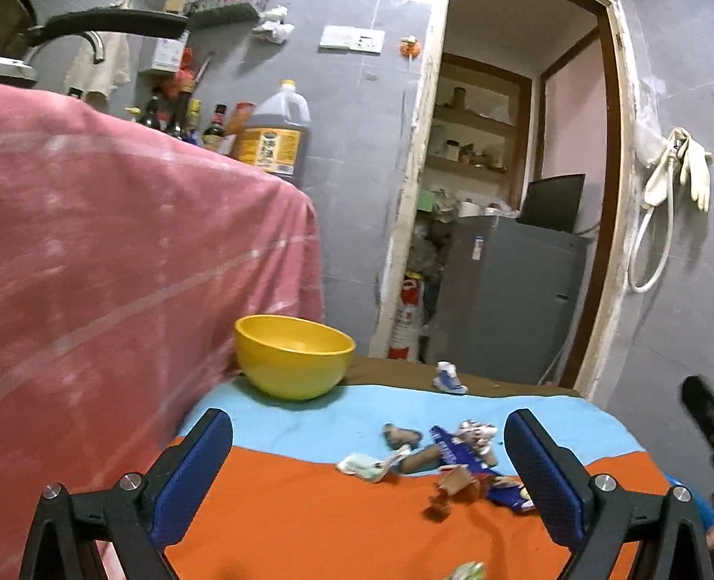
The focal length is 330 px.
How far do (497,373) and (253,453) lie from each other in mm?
1226

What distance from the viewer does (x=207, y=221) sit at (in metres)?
0.269

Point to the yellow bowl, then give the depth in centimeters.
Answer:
[293, 356], 29.8 centimeters

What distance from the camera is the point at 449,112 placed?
74.28 inches

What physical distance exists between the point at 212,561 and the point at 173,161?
10.49 inches

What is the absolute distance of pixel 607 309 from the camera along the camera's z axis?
2.646 feet

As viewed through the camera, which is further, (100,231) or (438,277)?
(438,277)

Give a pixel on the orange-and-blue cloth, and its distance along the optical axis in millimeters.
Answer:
(310, 534), 165 millimeters

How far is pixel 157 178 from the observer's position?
0.182 metres

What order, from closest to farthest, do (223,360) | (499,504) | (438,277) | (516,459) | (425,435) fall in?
(516,459), (499,504), (425,435), (223,360), (438,277)

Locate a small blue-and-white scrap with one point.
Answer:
(449, 377)

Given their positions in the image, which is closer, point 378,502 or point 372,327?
point 378,502

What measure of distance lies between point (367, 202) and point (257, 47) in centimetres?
59.4

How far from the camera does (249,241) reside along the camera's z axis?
1.265 feet

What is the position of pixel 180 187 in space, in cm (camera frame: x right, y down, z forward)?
(-13.2, -7.9, 21.1)

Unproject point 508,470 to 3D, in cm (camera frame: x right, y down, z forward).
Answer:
(14.9, 17.4, 25.8)

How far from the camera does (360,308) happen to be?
834 millimetres

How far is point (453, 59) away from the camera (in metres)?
1.760

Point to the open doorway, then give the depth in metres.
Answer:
(512, 173), 1.914 metres

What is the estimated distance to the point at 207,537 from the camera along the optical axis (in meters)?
0.144

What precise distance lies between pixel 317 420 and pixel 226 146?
0.622 metres

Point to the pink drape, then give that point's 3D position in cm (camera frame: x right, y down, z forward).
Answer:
[98,279], at (-14.9, -1.0, 14.5)
